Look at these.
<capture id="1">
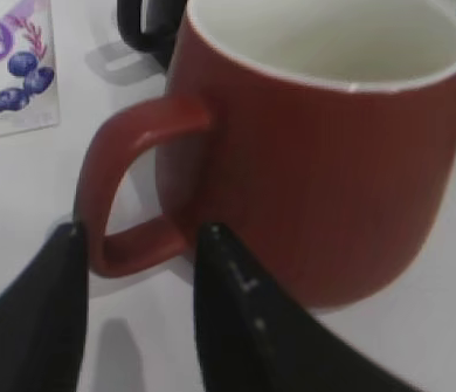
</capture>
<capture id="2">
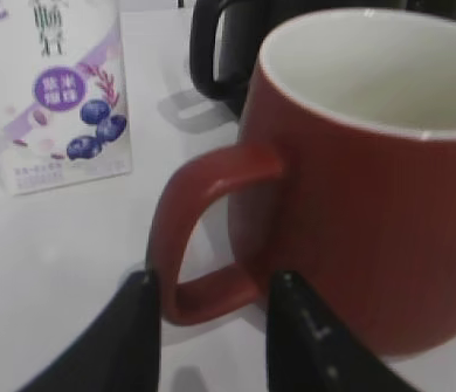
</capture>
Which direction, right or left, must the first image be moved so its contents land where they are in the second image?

right

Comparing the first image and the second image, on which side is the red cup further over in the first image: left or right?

left

